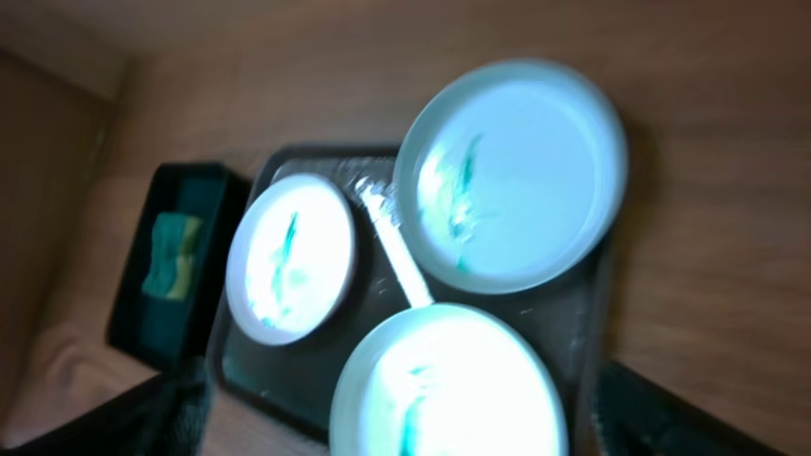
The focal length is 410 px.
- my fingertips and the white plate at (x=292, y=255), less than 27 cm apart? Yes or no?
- no
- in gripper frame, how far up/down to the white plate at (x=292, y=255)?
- down by 14.9 cm
